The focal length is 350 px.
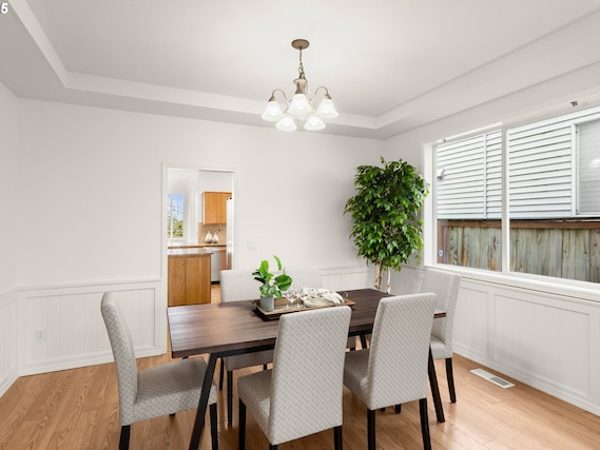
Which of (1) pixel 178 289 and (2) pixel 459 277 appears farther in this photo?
(1) pixel 178 289

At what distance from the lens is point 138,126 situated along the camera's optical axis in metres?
3.52

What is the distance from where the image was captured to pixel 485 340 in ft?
10.8

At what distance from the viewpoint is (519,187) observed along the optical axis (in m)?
3.19

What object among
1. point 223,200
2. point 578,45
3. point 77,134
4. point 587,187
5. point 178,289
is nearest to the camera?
point 578,45

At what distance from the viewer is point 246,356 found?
2.53 metres

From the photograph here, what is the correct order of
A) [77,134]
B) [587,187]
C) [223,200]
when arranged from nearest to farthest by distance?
[587,187] < [77,134] < [223,200]

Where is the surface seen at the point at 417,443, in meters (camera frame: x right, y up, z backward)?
(0.73, -1.36, -2.16)

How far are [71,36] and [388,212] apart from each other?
3155 millimetres

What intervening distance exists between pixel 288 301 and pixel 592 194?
2.46m

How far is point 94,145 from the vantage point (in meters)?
3.36

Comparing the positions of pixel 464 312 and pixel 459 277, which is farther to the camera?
pixel 464 312

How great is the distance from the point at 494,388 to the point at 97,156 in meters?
4.13

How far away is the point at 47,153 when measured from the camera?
3.20m

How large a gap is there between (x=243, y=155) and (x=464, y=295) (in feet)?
9.22

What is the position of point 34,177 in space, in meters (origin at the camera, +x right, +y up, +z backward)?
(-2.44, 0.44, -3.16)

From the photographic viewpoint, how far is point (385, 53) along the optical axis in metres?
2.67

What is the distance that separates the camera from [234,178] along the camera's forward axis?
156 inches

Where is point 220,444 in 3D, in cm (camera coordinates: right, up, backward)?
(-49, -135, -214)

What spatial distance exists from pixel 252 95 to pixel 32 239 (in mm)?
2467

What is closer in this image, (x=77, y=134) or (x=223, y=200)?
(x=77, y=134)

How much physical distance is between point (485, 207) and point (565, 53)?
59.5 inches

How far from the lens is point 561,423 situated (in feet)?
7.78
